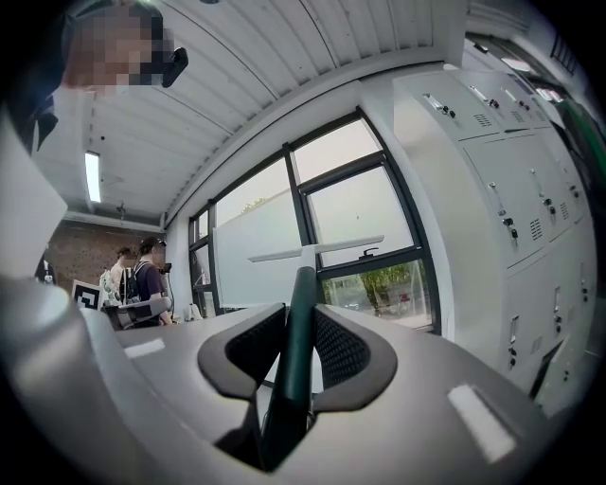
What is the range offset of the spot at x=335, y=293 behind the squeegee handle seen at x=297, y=342? Report lengths in millimeters. Return JSON.
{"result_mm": 1110}
What is the range offset of the spot at x=218, y=129 behind the spot at x=349, y=318? Report lengths in millimeters. Return JSON.
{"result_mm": 1273}
What is the range offset of the spot at x=241, y=291 behind the spot at x=382, y=144? Report lengths in millimeters. Return JSON.
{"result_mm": 672}
distance the spot at x=382, y=144 and the squeegee handle seen at x=297, y=342
Report lengths in millimeters. Return JSON.
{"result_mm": 1412}
Say the depth of the spot at x=180, y=165. Report lengths in millimeters. Return JSON.
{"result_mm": 1633}
How far into the scene is the spot at x=270, y=113, counting from the camera? Report lengths in millimeters. Return JSON.
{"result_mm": 1200}
Distance between the spot at x=180, y=165 and the spot at x=241, y=291 please
Report lengths in millimeters. Return JSON.
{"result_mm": 2077}
